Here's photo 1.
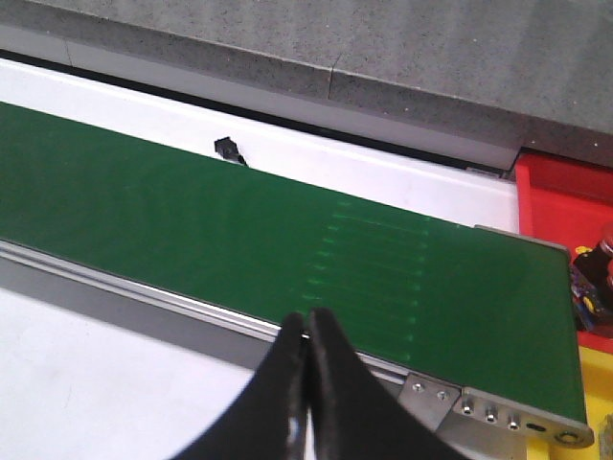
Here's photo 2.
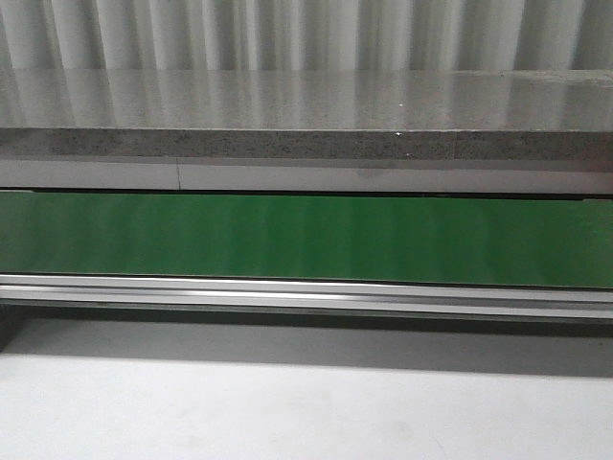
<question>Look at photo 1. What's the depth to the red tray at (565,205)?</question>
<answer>It's roughly 21in from the lens.</answer>
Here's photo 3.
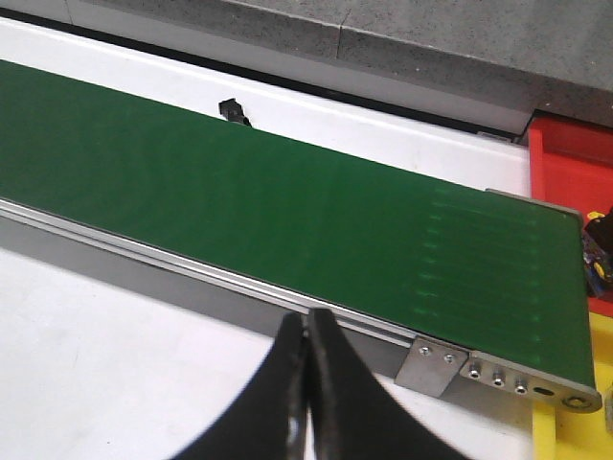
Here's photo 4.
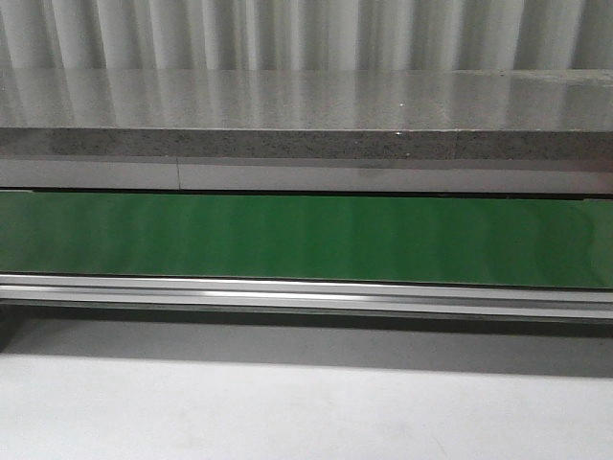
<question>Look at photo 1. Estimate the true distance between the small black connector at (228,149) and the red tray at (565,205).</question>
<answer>About 15in, straight-line.</answer>
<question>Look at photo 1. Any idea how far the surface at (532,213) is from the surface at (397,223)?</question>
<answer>About 9in apart.</answer>
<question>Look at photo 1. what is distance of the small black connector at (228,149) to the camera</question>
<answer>21in or so.</answer>
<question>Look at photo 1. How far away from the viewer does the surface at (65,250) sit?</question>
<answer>The surface at (65,250) sits about 14in away.</answer>
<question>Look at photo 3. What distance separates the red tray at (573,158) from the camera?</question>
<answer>Roughly 21in.</answer>
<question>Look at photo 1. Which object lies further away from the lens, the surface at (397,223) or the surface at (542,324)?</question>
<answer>The farther one is the surface at (397,223).</answer>
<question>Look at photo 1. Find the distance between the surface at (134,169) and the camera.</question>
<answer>Depth: 16in.</answer>
